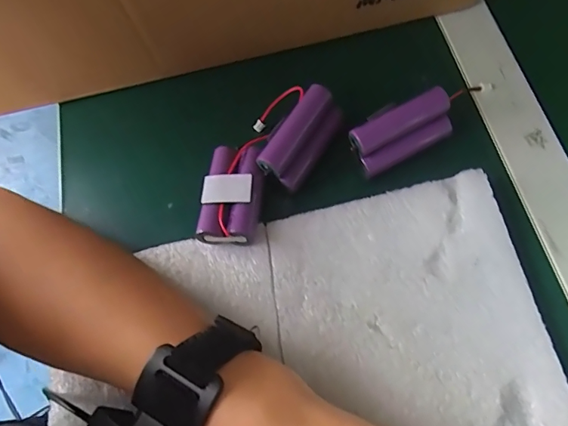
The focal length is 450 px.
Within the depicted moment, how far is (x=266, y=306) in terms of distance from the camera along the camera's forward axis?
264 mm

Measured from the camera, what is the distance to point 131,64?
13.53 inches

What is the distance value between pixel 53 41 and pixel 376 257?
24.2 cm

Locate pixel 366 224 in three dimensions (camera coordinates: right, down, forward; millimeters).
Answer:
(51, 7, 275)

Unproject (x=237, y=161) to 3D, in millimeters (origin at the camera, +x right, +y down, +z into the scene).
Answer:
(-30, -34, 292)

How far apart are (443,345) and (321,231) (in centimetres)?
9.6

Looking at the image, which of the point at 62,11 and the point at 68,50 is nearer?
the point at 62,11

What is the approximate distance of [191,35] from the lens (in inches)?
13.86

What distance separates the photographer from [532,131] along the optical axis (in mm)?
298

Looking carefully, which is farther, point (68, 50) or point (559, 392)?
point (68, 50)

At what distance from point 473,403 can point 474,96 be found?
0.20 metres

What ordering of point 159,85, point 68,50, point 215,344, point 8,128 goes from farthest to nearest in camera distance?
point 8,128, point 159,85, point 68,50, point 215,344

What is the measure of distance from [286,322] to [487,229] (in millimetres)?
130

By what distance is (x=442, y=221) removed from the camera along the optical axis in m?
0.27

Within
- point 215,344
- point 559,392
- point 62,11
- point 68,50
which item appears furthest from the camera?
point 68,50

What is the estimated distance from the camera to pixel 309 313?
260 millimetres

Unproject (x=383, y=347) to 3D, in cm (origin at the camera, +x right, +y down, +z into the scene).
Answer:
(5.6, 7.6, 25.0)

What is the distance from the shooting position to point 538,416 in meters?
0.23

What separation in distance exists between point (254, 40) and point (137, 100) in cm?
12.7

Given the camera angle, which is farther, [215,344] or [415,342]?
[415,342]

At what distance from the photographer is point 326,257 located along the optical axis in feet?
0.89

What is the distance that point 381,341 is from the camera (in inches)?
9.88

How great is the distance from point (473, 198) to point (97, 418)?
240 millimetres
